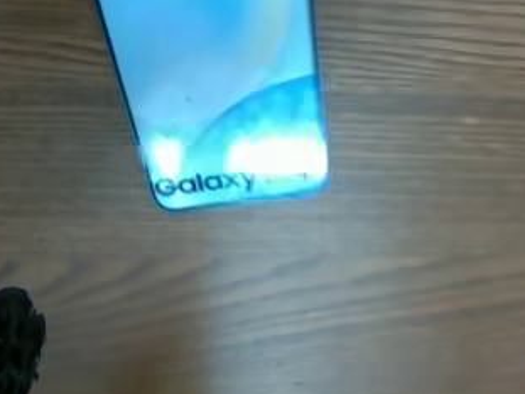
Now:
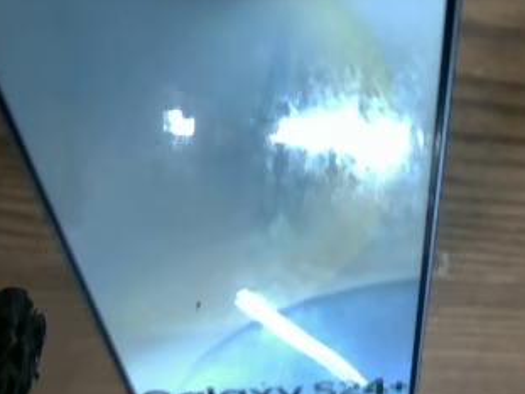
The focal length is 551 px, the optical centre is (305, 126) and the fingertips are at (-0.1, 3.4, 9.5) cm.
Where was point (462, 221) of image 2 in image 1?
[337, 45]
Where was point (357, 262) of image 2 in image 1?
[275, 64]
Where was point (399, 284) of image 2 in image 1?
[302, 80]
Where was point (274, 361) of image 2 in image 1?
[235, 150]
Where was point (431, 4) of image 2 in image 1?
out of view
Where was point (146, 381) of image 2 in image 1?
[157, 170]
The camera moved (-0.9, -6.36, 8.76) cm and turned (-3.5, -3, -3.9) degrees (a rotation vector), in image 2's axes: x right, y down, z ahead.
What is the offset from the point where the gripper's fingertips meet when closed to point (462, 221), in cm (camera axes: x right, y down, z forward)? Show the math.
Same point in image 1: (337, 45)
Lens distortion: small
Corrected for the turn = (337, 45) rotated by (3.5, 3, 3.9) degrees = (373, 13)
Parallax in y = 13 - 221 = -208 px
Pixels from centre = 13 - 126 = -113 px
Depth = (focal length * move down - pixels from centre * move ahead) / parallax = (551 * (-6.36) - (-113) * 8.76) / (-208) = (-3504.36 - (-989.88)) / (-208) = -2514.48 / (-208) = 12.1 cm
Right of the camera = (x - centre x) * depth / focal length = (462 - 305) * 12.1 / 551 = 3.4 cm
Down from the camera = (y - centre y) * depth / focal length = (221 - 126) * 12.1 / 551 = 2.1 cm
Offset = (right, down, depth) - fingertips = (3.4, 2.1, 12.1) - (-0.1, 3.4, 9.5) = (3.5, -1.3, 2.6) cm
Between the fingers? no
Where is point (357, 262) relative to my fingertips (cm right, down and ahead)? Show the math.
Same point in image 1: (275, 64)
Lens distortion: small
Corrected for the turn = (275, 64) rotated by (3.5, 3, 3.9) degrees = (309, 29)
Parallax in y = 29 - 262 = -233 px
Pixels from centre = 29 - 126 = -97 px
Depth = (focal length * move down - pixels from centre * move ahead) / parallax = (551 * (-6.36) - (-97) * 8.76) / (-233) = (-3504.36 - (-849.72)) / (-233) = -2654.64 / (-233) = 11.4 cm
Right of the camera = (x - centre x) * depth / focal length = (357 - 305) * 11.4 / 551 = 1.1 cm
Down from the camera = (y - centre y) * depth / focal length = (262 - 126) * 11.4 / 551 = 2.8 cm
Offset = (right, down, depth) - fingertips = (1.1, 2.8, 11.4) - (-0.1, 3.4, 9.5) = (1.2, -0.6, 1.9) cm
Between the fingers? no
